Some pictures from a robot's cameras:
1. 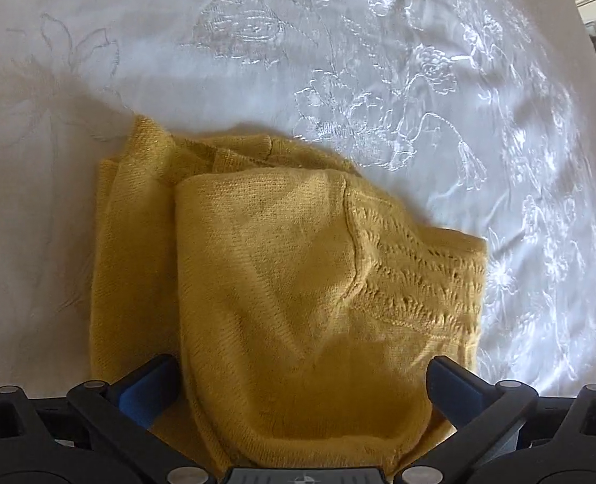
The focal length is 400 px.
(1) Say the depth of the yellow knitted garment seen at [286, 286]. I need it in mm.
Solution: The depth is 151 mm.
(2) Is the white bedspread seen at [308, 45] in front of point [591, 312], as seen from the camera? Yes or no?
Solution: yes
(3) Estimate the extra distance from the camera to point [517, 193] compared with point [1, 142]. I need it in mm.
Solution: About 241 mm.
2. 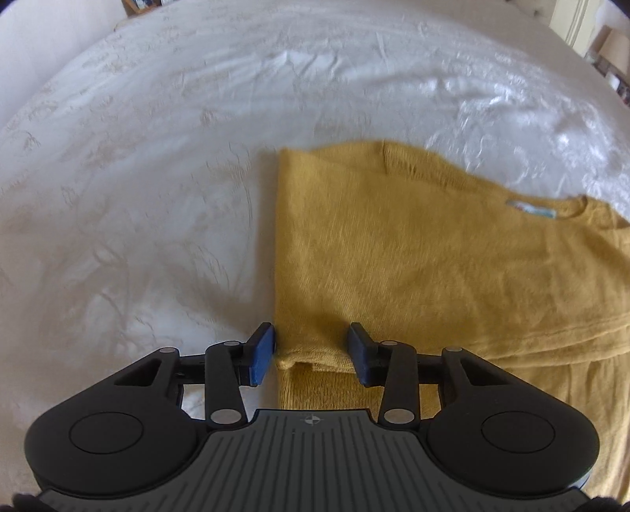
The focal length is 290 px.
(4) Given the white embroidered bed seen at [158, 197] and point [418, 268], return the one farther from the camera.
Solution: Looks like the white embroidered bed seen at [158, 197].
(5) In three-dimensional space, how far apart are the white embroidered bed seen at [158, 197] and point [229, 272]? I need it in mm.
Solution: Estimated: 94 mm.
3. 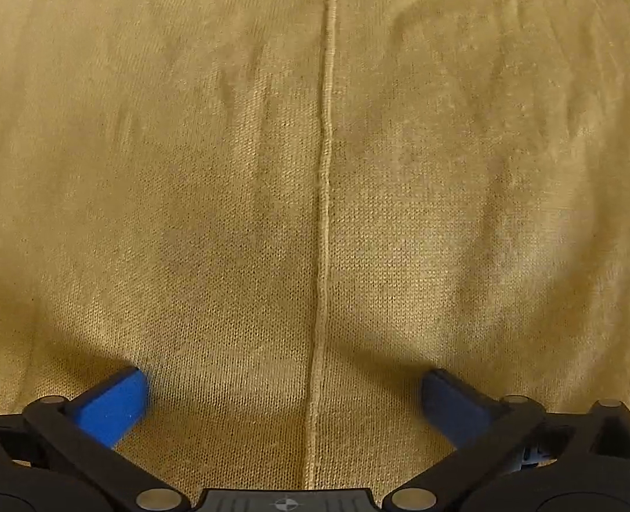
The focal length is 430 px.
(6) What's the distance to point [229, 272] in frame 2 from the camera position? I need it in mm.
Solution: It's 172 mm away.
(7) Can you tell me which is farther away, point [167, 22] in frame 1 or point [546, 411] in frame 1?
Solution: Point [167, 22] in frame 1, by depth.
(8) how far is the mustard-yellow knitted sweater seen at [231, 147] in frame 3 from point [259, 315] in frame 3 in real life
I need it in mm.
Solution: ~63 mm
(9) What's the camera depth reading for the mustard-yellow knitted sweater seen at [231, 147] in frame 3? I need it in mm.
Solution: 155 mm from the camera.
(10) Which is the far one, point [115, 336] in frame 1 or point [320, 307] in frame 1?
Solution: That's point [320, 307] in frame 1.
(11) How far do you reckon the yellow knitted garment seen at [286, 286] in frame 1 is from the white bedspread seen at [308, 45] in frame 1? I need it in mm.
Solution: About 154 mm apart.
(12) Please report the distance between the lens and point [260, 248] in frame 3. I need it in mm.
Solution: Roughly 147 mm.
